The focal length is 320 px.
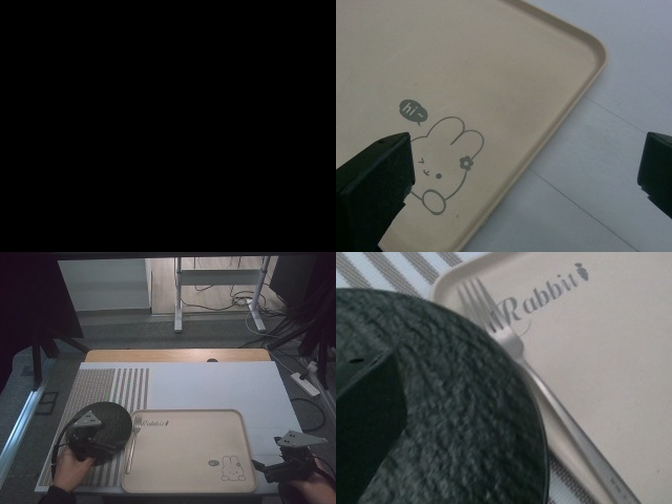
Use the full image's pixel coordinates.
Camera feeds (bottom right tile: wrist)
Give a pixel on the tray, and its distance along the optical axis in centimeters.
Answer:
(670, 323), 23.1 centimeters

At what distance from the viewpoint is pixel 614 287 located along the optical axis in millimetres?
245

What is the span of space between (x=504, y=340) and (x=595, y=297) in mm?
84

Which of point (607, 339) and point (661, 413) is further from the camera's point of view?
point (607, 339)

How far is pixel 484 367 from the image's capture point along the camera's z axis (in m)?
0.184

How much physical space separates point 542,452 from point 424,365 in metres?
0.083

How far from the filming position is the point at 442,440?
6.54 inches

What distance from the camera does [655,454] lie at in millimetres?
181

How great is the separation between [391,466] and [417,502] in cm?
2.2

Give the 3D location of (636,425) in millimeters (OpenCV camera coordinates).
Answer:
(84, 30, 189)

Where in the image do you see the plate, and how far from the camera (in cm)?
[452,447], 16.4 cm

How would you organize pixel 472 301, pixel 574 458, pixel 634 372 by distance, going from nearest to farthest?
pixel 574 458, pixel 634 372, pixel 472 301

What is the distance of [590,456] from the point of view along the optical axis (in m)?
0.176

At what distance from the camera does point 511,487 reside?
15.2 cm

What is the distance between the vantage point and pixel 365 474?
2.95 inches

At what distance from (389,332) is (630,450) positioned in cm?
16.0

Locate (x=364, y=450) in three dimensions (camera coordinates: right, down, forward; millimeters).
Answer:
(-31, 16, 74)

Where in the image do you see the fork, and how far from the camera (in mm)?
[575, 438], 181 mm

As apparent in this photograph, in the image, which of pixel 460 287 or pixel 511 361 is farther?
pixel 460 287

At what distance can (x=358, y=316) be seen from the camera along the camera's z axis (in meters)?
0.197
